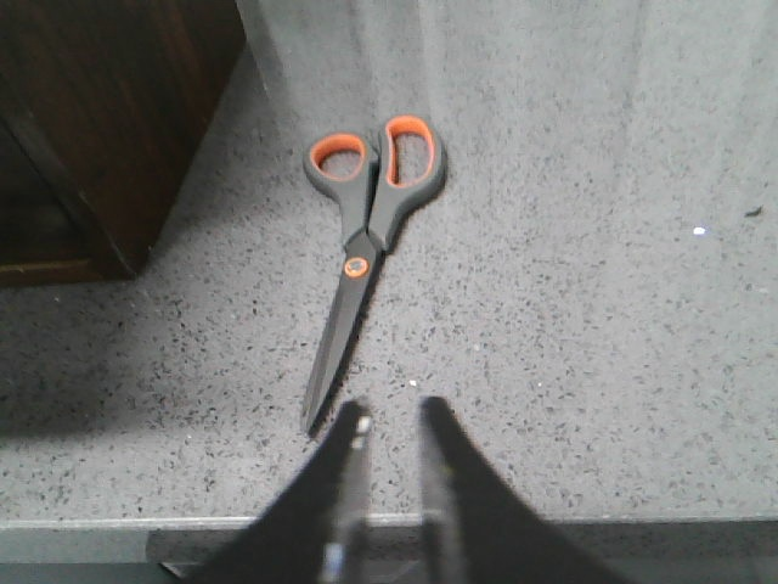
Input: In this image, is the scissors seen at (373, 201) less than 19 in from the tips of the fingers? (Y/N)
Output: Y
